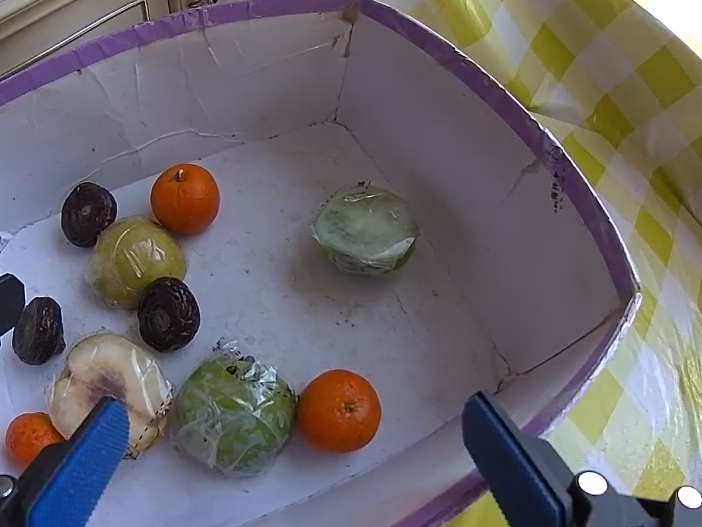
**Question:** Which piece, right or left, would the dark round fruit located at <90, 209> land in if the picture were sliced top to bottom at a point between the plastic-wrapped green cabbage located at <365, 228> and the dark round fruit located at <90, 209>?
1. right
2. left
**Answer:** 2

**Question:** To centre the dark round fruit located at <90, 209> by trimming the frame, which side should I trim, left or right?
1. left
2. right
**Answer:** 2

